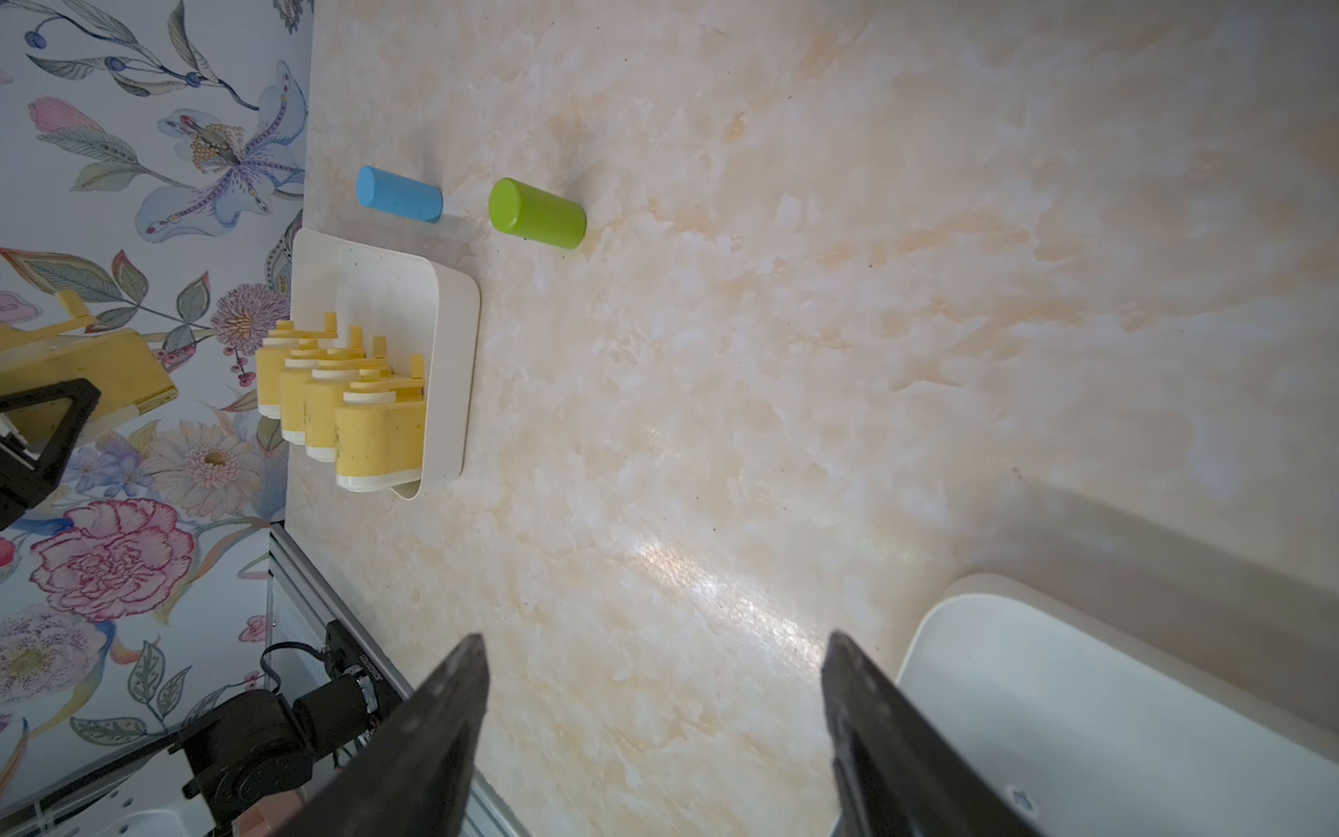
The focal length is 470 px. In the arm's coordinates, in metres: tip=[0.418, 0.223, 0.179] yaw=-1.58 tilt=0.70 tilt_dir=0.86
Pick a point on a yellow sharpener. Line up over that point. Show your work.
Yellow sharpener: pixel (383, 411)
Going straight down, the gripper lands at: (838, 502)
Gap right in the image ≈ -0.309 m
Gap up in the image ≈ 0.036 m
Image right, in the arm's axes = (cos(yaw), sin(yaw)) = (cos(-1.58), sin(-1.58)) = (-0.009, -1.000)
Image up, in the arm's axes = (-sin(yaw), cos(yaw)) = (1.000, -0.009)
Move = gap right * image right + gap up * image up = -0.309 * (-0.009, -1.000) + 0.036 * (1.000, -0.009) = (0.039, 0.309) m
Target = tip + move = (0.418, 0.223) + (0.039, 0.309) = (0.457, 0.532) m
Distance to move = sqrt(0.039^2 + 0.309^2) = 0.311 m
Lined up already (within 0.02 m)? 0.311 >= 0.02, so no
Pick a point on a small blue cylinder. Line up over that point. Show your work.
Small blue cylinder: pixel (388, 193)
Going straight down, the gripper lands at: (838, 502)
Gap right in the image ≈ -0.329 m
Gap up in the image ≈ 0.194 m
Image right, in the arm's axes = (cos(yaw), sin(yaw)) = (cos(-1.58), sin(-1.58)) = (-0.009, -1.000)
Image up, in the arm's axes = (-sin(yaw), cos(yaw)) = (1.000, -0.009)
Move = gap right * image right + gap up * image up = -0.329 * (-0.009, -1.000) + 0.194 * (1.000, -0.009) = (0.197, 0.327) m
Target = tip + move = (0.418, 0.223) + (0.197, 0.327) = (0.615, 0.550) m
Distance to move = sqrt(0.197^2 + 0.327^2) = 0.382 m
Lined up already (within 0.02 m)? 0.382 >= 0.02, so no
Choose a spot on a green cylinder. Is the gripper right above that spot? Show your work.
Green cylinder: pixel (527, 213)
Going straight down, the gripper lands at: (838, 502)
Gap right in the image ≈ -0.165 m
Gap up in the image ≈ 0.148 m
Image right, in the arm's axes = (cos(yaw), sin(yaw)) = (cos(-1.58), sin(-1.58)) = (-0.009, -1.000)
Image up, in the arm's axes = (-sin(yaw), cos(yaw)) = (1.000, -0.009)
Move = gap right * image right + gap up * image up = -0.165 * (-0.009, -1.000) + 0.148 * (1.000, -0.009) = (0.149, 0.164) m
Target = tip + move = (0.418, 0.223) + (0.149, 0.164) = (0.567, 0.387) m
Distance to move = sqrt(0.149^2 + 0.164^2) = 0.222 m
Lined up (within 0.02 m)? 0.222 >= 0.02, so no
